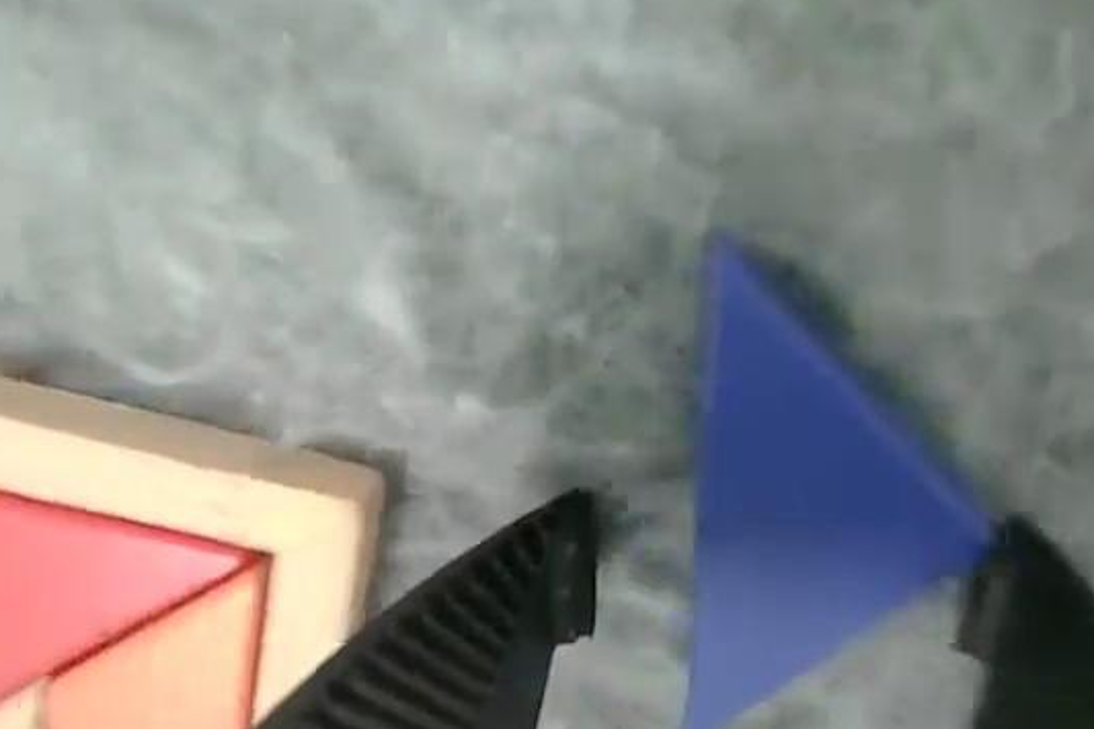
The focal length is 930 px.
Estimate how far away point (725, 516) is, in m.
0.11
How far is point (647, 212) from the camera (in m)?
0.11
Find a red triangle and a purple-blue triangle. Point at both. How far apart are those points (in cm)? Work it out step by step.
Red triangle: pixel (76, 576), depth ≈ 11.6 cm
Purple-blue triangle: pixel (830, 522), depth ≈ 11.2 cm
Gap in the image plane ≈ 9.3 cm
Depth gap = 11.6 - 11.2 = 0.4 cm
Total distance = sqrt(gap in the image plane^2 + depth gap^2) = sqrt(9.3^2 + 0.4^2) = 9.3 cm
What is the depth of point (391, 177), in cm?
10.7
